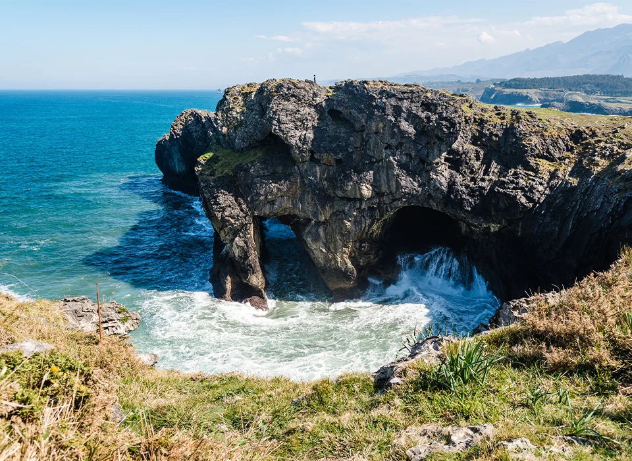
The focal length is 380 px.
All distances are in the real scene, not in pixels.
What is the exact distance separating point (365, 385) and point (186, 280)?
2419 cm

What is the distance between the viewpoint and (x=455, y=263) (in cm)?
3053

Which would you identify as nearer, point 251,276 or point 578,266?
point 578,266

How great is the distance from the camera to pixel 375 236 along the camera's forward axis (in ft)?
96.3

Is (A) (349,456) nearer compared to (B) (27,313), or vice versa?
(A) (349,456)

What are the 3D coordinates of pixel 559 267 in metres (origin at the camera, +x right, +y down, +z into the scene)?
(14.60, 2.19, 22.53)

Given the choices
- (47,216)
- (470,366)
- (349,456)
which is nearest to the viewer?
(349,456)

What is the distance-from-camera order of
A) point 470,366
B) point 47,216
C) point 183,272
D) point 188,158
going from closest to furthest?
point 470,366, point 183,272, point 47,216, point 188,158

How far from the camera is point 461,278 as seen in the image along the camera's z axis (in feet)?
98.6

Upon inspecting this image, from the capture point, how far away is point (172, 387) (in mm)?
11781

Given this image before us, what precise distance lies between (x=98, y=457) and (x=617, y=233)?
23.4 m

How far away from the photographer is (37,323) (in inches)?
563

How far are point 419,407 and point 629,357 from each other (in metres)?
4.47

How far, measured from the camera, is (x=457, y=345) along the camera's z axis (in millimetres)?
9703

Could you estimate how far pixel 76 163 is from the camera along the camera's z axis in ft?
225

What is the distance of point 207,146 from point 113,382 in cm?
4499

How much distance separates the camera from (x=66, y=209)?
148ft

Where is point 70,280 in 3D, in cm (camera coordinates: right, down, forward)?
(-1933, 396, 2959)

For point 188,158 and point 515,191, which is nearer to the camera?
point 515,191

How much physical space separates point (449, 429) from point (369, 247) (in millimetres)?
22915

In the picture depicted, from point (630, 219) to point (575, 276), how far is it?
13.7ft

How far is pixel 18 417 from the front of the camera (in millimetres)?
5098

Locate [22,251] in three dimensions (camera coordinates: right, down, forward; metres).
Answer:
(-26.35, 1.92, 33.81)
